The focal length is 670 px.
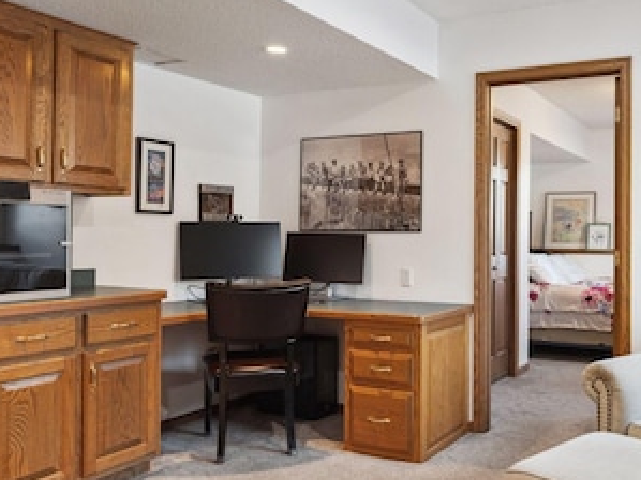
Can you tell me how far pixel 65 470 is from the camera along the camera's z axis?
3.04 meters

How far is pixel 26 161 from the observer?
3.14 metres

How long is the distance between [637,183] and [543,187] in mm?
5029

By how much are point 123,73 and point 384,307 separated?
182 cm

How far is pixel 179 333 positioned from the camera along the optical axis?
4353 mm

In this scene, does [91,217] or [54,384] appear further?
[91,217]

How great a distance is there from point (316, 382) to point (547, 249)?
14.6 feet

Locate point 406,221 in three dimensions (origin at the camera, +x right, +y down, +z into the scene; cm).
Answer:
(55, -12, 415)

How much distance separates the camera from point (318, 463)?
11.4ft

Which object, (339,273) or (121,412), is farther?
(339,273)

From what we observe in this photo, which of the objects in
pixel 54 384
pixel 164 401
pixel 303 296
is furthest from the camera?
pixel 164 401

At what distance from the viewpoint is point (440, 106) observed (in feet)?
13.1

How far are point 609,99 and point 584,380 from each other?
4400 mm

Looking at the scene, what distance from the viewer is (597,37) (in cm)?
342

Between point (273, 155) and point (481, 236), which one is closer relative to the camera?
point (481, 236)

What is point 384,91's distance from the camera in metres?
4.25

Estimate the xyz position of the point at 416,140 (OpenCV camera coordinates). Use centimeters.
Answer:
(61, -62, 410)

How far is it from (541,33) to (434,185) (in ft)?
3.58

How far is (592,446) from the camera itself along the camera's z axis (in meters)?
2.07

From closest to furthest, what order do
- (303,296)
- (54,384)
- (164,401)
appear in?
(54,384) < (303,296) < (164,401)

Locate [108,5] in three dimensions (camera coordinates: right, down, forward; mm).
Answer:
(-876, -1003, 3030)

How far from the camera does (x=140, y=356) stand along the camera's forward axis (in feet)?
11.0

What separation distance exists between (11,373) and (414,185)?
233cm
